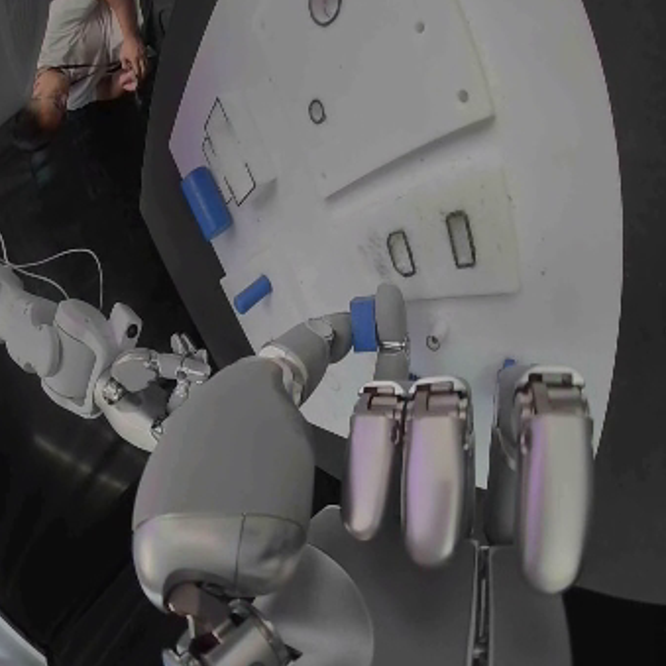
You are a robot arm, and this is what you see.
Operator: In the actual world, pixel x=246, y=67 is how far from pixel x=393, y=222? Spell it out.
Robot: Fifteen centimetres
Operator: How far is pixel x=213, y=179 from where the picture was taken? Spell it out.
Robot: Twenty-five centimetres
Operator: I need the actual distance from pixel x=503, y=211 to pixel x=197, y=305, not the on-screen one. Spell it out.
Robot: Fifty-eight centimetres
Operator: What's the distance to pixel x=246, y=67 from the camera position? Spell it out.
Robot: Sixteen centimetres
